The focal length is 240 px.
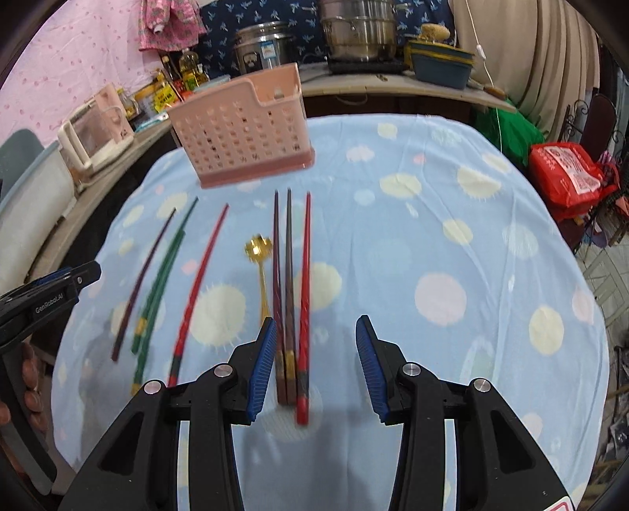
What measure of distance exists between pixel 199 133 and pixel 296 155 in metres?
0.142

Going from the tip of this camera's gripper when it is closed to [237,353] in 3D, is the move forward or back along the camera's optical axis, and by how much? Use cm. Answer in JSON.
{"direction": "back", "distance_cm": 4.0}

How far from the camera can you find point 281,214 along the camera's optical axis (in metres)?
0.272

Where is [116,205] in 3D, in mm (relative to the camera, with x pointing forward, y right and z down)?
(531, -597, -177)

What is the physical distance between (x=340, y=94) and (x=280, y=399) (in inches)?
29.82

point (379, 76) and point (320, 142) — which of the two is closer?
point (320, 142)

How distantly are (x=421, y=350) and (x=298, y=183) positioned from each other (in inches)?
9.56

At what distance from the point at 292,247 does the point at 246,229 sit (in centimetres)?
6.6

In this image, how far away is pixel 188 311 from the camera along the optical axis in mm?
212

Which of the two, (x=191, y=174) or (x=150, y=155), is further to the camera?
(x=150, y=155)

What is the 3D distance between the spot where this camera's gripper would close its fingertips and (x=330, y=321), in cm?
5.9

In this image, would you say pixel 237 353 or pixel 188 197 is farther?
pixel 188 197

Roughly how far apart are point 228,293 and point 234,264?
3.4cm

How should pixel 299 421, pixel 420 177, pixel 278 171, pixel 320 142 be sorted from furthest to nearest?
pixel 320 142 > pixel 278 171 > pixel 420 177 > pixel 299 421

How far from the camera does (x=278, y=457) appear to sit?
12.8cm

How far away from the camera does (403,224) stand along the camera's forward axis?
233mm

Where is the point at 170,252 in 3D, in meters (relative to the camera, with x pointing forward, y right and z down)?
(0.270, -0.185, -0.016)

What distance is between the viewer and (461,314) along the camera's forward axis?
16.7 centimetres

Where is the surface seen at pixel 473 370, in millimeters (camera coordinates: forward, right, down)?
(140, 116, 78)

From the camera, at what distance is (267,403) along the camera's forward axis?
155 mm

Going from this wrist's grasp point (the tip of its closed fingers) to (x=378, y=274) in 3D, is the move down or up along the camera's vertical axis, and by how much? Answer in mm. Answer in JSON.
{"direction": "up", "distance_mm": 28}

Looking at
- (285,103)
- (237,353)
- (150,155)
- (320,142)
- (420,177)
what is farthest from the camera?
(150,155)

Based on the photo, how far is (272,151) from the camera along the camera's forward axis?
30.3 cm

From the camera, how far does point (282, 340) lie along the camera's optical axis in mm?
182

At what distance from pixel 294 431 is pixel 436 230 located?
0.218 metres

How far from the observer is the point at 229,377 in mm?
72

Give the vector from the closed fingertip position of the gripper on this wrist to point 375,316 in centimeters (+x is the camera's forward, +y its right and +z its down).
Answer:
(5.3, 4.5, 0.4)
